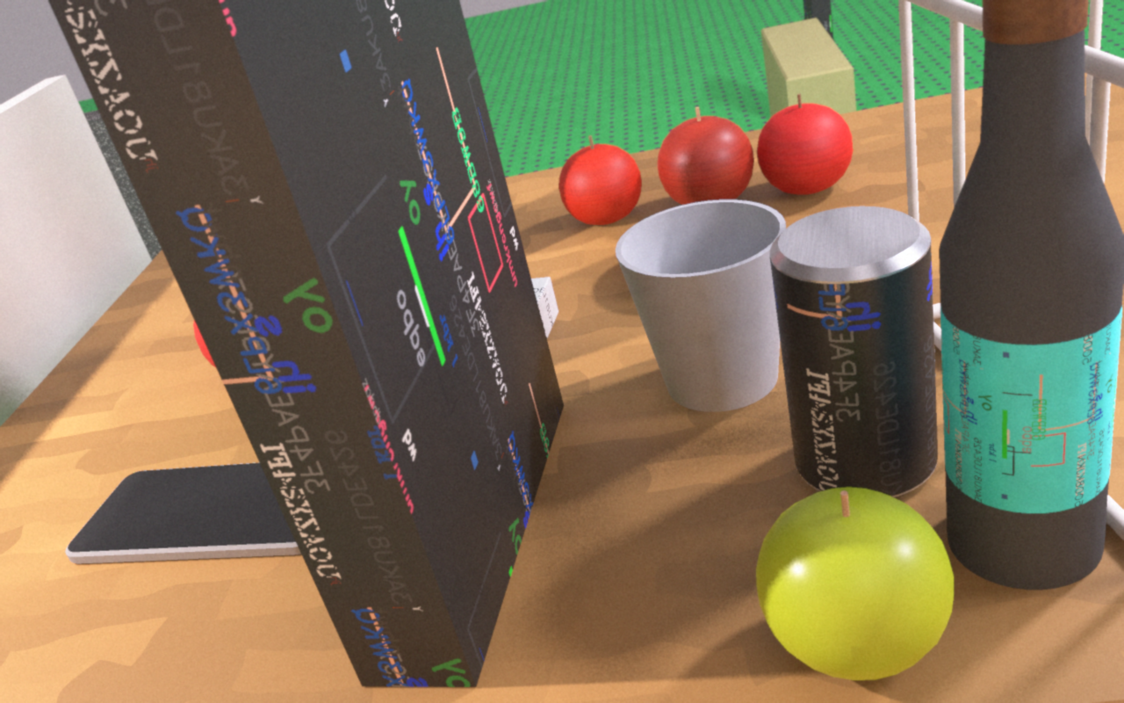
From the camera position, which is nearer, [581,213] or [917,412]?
[917,412]

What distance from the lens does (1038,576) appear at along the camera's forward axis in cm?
39.4

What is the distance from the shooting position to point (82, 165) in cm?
92.6

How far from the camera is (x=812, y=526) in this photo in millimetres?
363

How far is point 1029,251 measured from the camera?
329mm

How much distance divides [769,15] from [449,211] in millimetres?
3578

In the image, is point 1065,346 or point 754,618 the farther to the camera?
point 754,618

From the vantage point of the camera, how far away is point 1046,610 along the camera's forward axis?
38.9 centimetres

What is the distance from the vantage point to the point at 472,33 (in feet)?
14.91

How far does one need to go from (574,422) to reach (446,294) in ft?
0.56

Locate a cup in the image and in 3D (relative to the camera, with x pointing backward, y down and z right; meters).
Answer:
(708,310), at (-0.503, -0.021, 0.073)

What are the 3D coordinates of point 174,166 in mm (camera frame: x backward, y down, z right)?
(-309, -57, -119)

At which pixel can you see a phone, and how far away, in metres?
(186, 518), 0.555 metres

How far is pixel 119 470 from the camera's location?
0.63 metres

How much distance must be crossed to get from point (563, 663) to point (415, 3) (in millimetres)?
281

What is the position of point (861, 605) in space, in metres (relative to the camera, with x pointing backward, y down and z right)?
(-0.344, 0.087, 0.103)

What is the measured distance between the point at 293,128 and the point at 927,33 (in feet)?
10.48

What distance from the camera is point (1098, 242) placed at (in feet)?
1.08
